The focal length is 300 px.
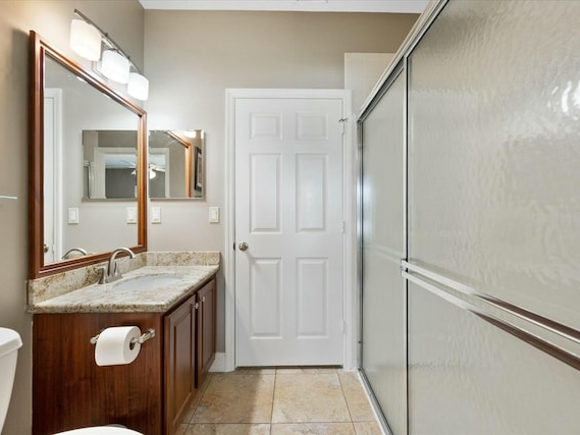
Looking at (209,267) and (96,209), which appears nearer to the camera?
(96,209)

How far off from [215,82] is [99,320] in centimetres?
176

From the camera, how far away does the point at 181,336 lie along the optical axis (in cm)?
150

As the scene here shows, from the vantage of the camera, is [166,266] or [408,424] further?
[166,266]

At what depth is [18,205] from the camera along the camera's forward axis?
3.96ft

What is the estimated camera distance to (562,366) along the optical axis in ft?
1.78

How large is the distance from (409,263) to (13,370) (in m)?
1.43

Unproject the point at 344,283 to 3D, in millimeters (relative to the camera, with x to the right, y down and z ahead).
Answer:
(400, 488, 2225)

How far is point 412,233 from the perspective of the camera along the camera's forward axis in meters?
1.21

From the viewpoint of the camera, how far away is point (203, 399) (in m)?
1.88

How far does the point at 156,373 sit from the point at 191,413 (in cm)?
68

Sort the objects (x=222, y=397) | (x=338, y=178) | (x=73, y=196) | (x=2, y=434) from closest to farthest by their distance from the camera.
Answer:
1. (x=2, y=434)
2. (x=73, y=196)
3. (x=222, y=397)
4. (x=338, y=178)

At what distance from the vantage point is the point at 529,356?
0.62 metres

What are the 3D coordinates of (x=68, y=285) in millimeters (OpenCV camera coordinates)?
(-1031, 318, 1433)

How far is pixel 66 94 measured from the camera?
1.46 metres

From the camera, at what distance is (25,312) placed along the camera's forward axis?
4.06ft

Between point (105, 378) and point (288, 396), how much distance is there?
1.08m

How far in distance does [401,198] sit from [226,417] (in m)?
1.53

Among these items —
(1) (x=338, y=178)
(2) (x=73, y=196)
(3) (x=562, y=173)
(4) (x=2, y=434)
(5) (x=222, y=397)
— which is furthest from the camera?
(1) (x=338, y=178)

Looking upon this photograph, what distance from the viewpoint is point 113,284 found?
165 centimetres

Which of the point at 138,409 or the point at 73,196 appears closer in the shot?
the point at 138,409

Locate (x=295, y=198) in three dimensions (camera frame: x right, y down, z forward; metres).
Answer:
(0.04, -0.14, 2.24)

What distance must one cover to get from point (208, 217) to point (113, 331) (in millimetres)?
1177
